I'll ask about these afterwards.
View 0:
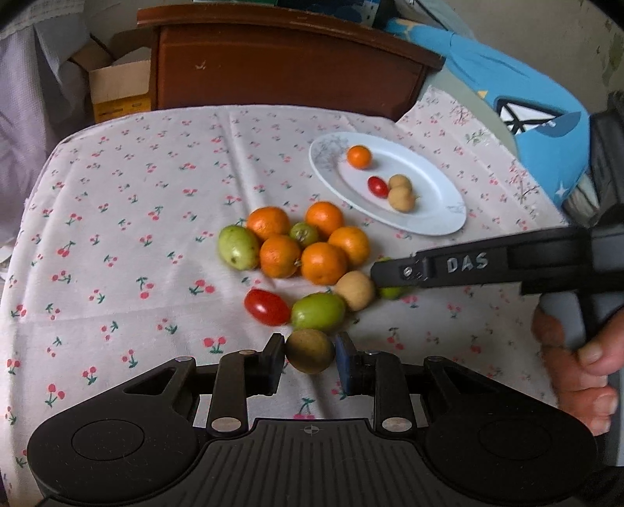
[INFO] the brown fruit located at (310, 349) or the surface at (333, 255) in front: brown fruit located at (310, 349)
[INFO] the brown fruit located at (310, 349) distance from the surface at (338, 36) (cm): 42
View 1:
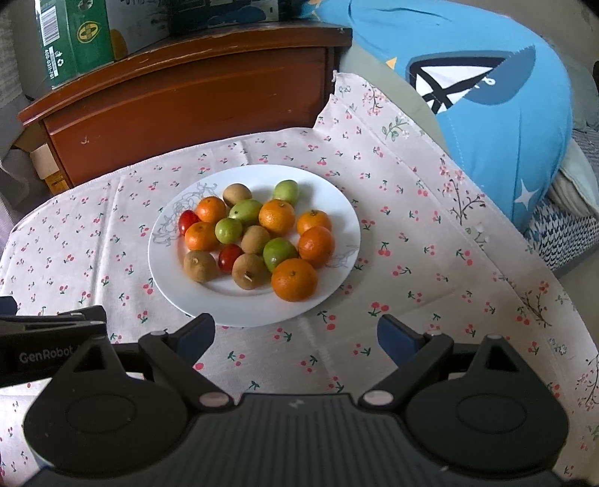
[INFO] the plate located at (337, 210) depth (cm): 28
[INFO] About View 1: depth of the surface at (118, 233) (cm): 28
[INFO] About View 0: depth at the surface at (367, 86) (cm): 42
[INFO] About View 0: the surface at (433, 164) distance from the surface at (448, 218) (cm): 17
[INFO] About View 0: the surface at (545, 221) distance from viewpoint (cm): 30
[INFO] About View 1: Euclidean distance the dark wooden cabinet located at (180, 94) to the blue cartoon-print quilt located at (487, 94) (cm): 36
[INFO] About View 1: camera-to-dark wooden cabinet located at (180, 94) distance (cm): 31
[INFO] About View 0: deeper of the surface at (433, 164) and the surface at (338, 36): surface at (433, 164)
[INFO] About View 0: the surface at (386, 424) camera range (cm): 6
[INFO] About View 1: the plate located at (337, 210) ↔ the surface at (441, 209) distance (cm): 10
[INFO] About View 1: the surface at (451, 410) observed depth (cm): 5
